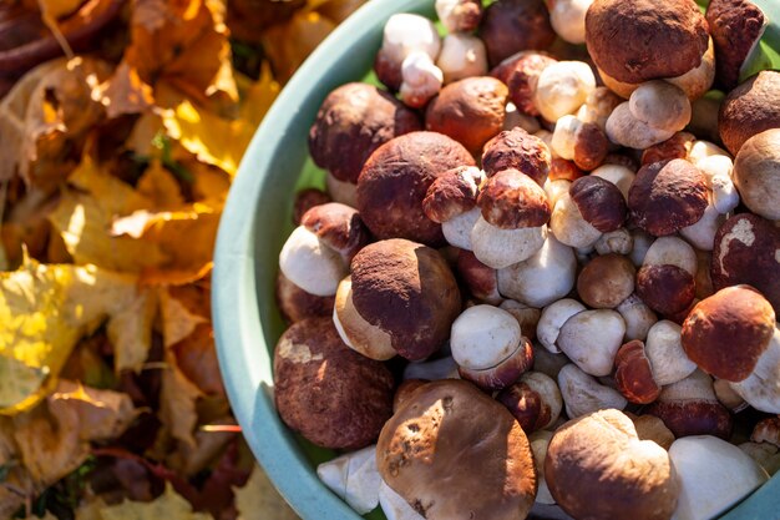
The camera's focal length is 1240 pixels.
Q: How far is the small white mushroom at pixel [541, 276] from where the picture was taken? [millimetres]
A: 711 millimetres, roughly.
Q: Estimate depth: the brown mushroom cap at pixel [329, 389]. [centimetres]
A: Maybe 73.0 centimetres.
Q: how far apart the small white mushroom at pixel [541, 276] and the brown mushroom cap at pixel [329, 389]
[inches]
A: Estimated: 5.6 inches.
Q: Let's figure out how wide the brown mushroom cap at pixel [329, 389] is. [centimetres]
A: Roughly 8.3 centimetres.
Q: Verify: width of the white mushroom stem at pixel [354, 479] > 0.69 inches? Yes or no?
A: yes
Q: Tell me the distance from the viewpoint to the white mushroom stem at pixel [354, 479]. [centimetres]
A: The white mushroom stem at pixel [354, 479] sits about 72.5 centimetres away.
